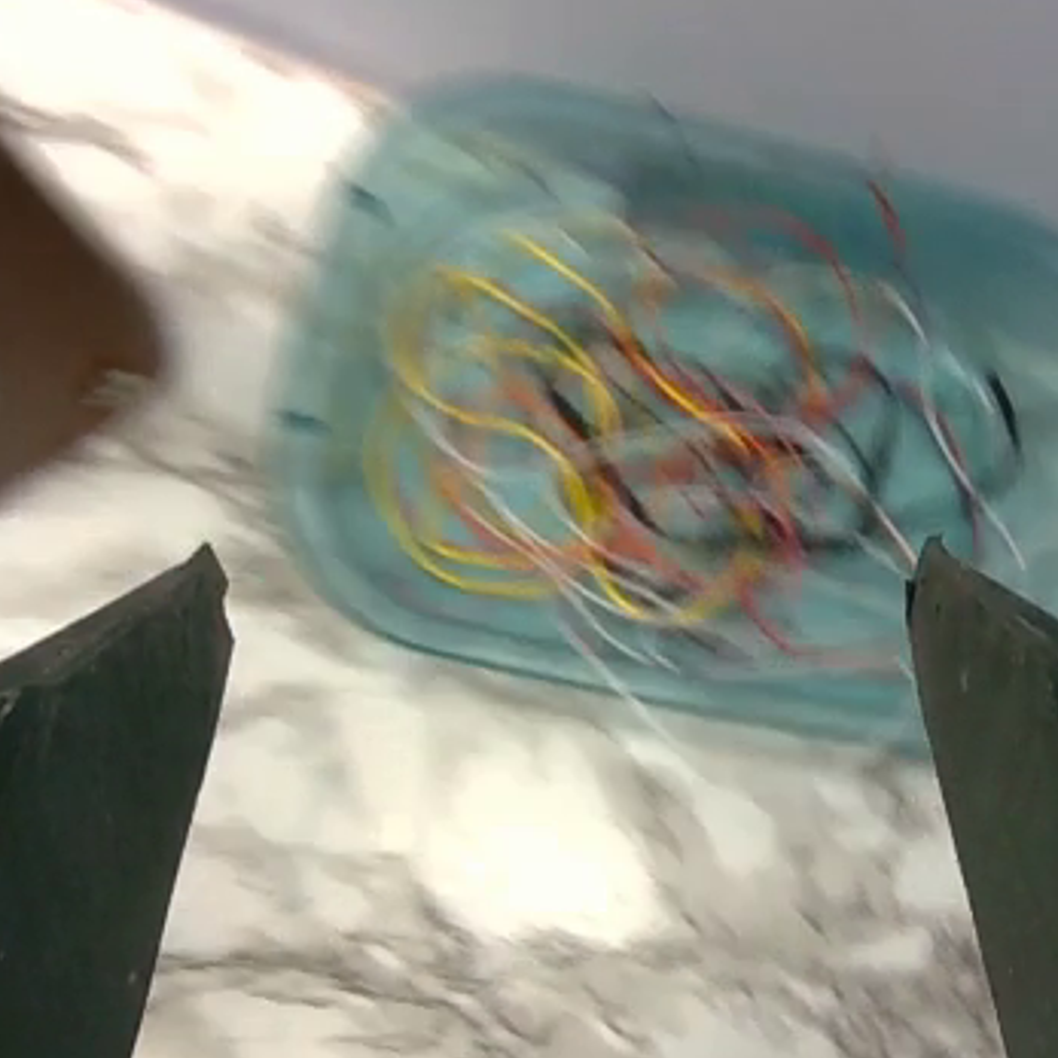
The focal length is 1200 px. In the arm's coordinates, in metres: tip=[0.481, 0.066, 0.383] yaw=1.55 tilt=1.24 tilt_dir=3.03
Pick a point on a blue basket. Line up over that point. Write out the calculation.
Blue basket: at (480, 157)
Spot straight below the gripper: (391, 794)
Error right in the picture ~ 0.021 m
Error up in the picture ~ 0.267 m
Picture right, in the arm's axes = (cos(yaw), sin(yaw)) = (cos(1.55), sin(1.55)) = (0.021, 1.000)
Picture up, in the arm's axes = (-sin(yaw), cos(yaw)) = (-1.000, 0.021)
Move = error right * picture right + error up * picture up = 0.021 * (0.021, 1.000) + 0.267 * (-1.000, 0.021) = (-0.267, 0.027) m
Target = tip + move = (0.481, 0.066) + (-0.267, 0.027) = (0.214, 0.093) m
Distance to move = sqrt((-0.267)**2 + 0.027**2) = 0.268 m
Already lined up (within 0.02 m)? 0.268 >= 0.02, so no
